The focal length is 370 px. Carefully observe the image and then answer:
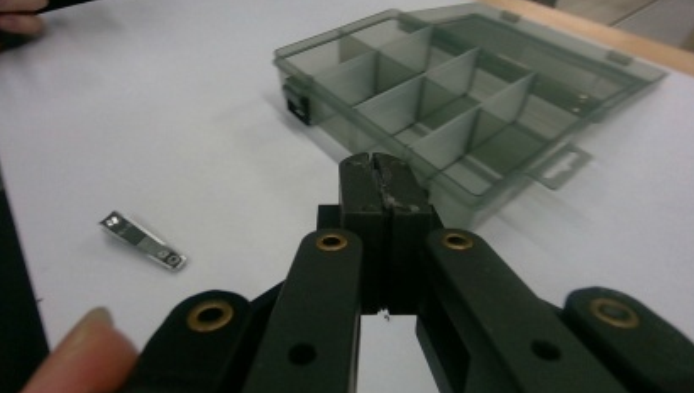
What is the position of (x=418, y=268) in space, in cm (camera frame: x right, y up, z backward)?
(1.6, -1.6, -8.3)

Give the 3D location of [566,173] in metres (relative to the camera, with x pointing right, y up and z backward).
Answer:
(0.122, 0.013, -0.205)

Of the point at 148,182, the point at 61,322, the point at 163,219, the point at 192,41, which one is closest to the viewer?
the point at 61,322

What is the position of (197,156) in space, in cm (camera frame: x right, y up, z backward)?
(-10.8, 2.9, -26.3)

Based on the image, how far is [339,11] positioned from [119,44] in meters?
0.24

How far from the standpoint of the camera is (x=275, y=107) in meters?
0.30

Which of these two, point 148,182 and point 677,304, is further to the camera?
point 148,182

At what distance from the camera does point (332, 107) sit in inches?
9.66

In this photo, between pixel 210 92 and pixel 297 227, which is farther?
pixel 210 92

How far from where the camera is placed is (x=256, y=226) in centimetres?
22.2

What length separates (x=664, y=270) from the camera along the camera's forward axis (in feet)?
0.66

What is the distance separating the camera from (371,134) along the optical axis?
0.22 metres

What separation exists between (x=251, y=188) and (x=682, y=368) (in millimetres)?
222

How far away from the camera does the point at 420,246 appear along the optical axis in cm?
8.2

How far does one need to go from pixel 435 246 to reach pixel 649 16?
95.41 inches

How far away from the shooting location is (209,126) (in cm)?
28.5

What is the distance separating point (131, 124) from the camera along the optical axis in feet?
0.95

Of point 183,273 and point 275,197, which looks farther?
point 275,197

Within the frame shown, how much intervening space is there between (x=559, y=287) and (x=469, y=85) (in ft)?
0.58

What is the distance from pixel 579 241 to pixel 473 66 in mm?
154

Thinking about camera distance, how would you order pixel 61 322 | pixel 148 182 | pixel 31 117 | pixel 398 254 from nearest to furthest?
pixel 398 254 → pixel 61 322 → pixel 148 182 → pixel 31 117

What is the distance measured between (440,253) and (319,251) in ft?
0.08

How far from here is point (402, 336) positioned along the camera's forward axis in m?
0.18
